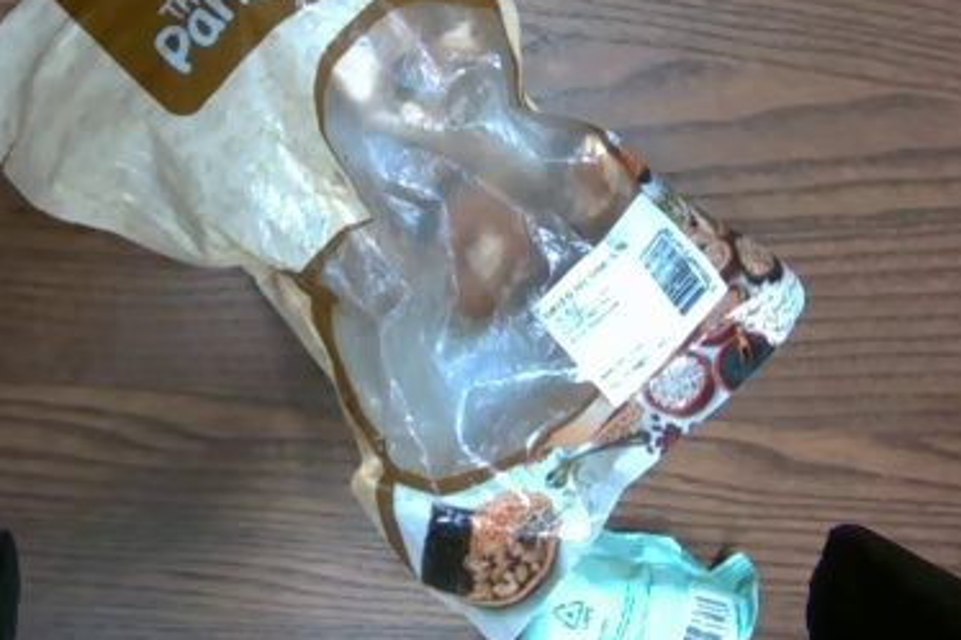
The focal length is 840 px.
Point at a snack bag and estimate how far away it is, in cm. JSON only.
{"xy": [240, 98], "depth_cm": 19.9}
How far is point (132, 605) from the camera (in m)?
0.252
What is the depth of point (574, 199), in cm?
23.5
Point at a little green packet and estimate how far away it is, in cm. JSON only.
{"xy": [641, 633], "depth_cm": 25.8}
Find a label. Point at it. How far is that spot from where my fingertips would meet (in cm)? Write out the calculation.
Where the fingertips would meet: pixel (397, 562), depth: about 9.5 cm
Label: pixel (635, 299), depth: about 23.2 cm
Forward = object depth - fingertip depth = 23.2 - 9.5 = 13.7 cm
Right of the fingertips: about 6.5 cm
Down from the fingertips: about -2.5 cm
Straight-line distance = sqrt(forward^2 + right^2 + down^2) = sqrt(13.7^2 + 6.5^2 + (-2.5)^2) = 15.4 cm
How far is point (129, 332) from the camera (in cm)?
24.6
